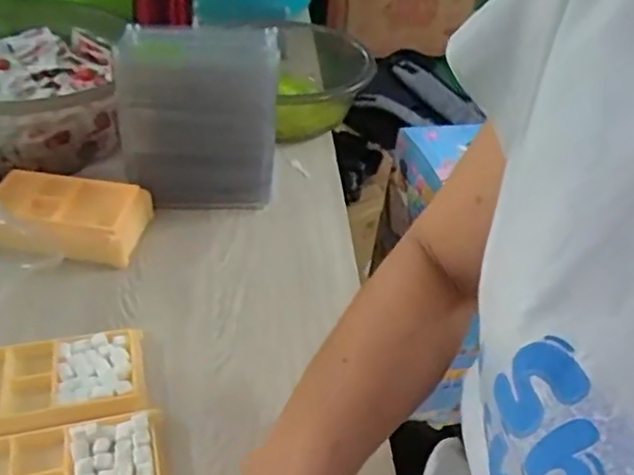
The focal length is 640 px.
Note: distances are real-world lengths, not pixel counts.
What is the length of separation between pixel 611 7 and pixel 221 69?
437 mm

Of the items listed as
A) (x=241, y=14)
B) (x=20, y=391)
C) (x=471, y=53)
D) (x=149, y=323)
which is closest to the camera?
(x=471, y=53)

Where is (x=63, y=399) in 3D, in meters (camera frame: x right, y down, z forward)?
(-0.182, 0.117, 0.457)

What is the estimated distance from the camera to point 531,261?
0.232m

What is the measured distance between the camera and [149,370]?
1.591ft

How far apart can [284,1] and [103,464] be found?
894mm

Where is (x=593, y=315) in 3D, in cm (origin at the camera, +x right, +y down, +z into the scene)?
(9.3, 2.6, 21.4)

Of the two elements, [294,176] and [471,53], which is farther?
[294,176]

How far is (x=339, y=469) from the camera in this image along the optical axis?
1.086 ft

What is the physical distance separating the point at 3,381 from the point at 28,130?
0.877 feet

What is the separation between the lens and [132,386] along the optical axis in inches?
18.48

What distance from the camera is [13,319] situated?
1.671 ft

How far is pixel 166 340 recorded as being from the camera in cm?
51.7

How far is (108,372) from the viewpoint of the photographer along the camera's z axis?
1.564 ft

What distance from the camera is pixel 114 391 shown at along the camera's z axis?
0.465 meters

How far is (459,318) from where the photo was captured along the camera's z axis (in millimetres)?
396

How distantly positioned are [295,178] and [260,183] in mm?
88

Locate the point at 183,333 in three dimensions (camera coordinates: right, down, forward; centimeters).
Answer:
(-11.0, 7.9, 52.5)

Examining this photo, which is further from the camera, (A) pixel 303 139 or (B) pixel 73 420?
(A) pixel 303 139

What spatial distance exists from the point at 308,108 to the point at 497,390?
1.808ft

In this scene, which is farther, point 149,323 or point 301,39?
point 301,39

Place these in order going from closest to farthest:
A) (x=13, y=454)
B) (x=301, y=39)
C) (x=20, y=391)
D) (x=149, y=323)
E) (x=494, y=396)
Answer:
(x=494, y=396), (x=13, y=454), (x=20, y=391), (x=149, y=323), (x=301, y=39)

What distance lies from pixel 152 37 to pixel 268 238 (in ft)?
0.717
